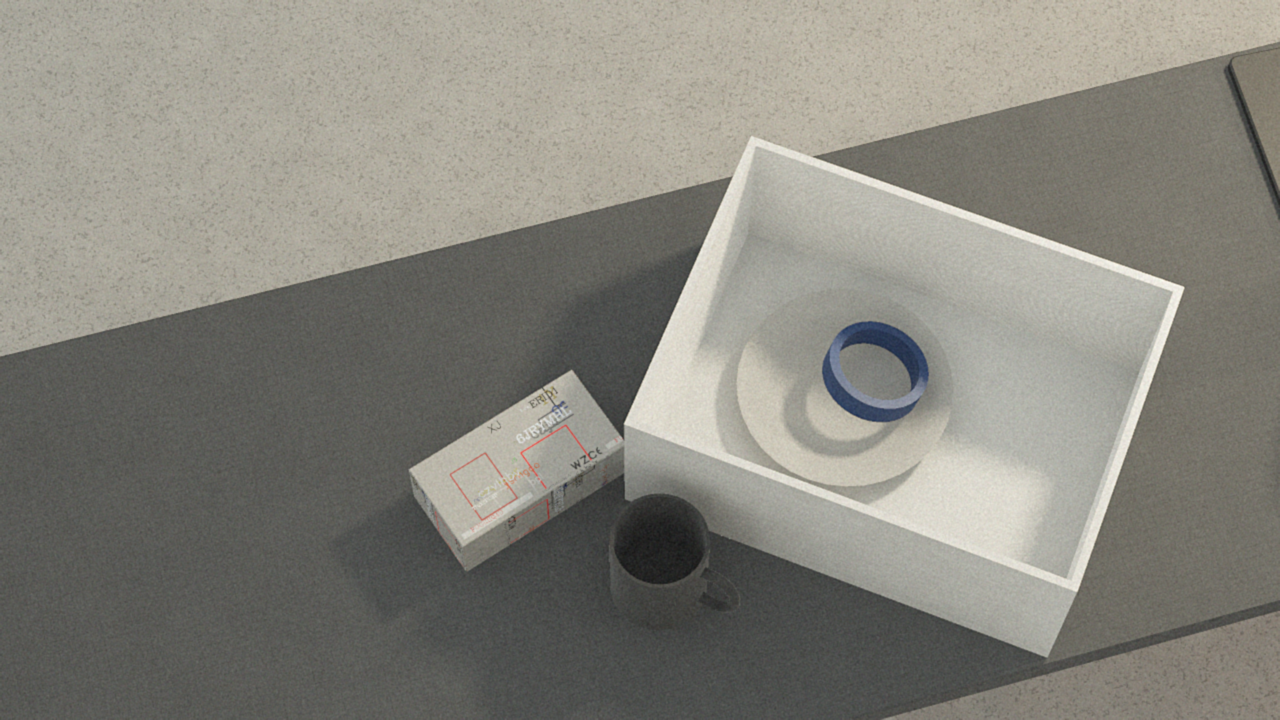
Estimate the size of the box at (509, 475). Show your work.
Actual size ≈ 17.9 cm
Edges: (433, 523), (605, 415)
Size in the image = √((605 − 433)² + (523 − 415)²) = 203 px
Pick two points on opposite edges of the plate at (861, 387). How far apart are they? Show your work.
Actual size ≈ 19.6 cm
Edges: (737, 387), (952, 387)
Size in the image = 952 − 737 = 215 px
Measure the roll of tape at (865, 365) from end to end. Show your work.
Actual size ≈ 9.2 cm
Edges: (831, 345), (918, 398)
Size in the image = √((918 − 831)² + (398 − 345)²) = 102 px
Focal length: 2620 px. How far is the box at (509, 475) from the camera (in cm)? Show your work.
Distance from the camera = focal length × actual size ÷ size in the image = 2620 × 17.9 ÷ 203 = 231.0 cm
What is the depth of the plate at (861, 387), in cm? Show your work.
Distance from the camera = focal length × actual size ÷ size in the image = 2620 × 19.6 ÷ 215 = 238.8 cm
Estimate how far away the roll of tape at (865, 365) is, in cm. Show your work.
Distance from the camera = focal length × actual size ÷ size in the image = 2620 × 9.2 ÷ 102 = 236.3 cm
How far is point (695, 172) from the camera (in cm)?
327.1
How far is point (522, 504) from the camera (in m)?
2.290
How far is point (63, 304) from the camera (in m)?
3.192
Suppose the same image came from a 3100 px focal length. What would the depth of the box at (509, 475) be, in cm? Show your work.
Distance from the camera = focal length × actual size ÷ size in the image = 3100 × 17.9 ÷ 203 = 273.3 cm
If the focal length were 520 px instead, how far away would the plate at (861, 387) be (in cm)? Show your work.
Distance from the camera = focal length × actual size ÷ size in the image = 520 × 19.6 ÷ 215 = 47.4 cm
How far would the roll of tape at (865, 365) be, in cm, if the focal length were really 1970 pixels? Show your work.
Distance from the camera = focal length × actual size ÷ size in the image = 1970 × 9.2 ÷ 102 = 177.7 cm
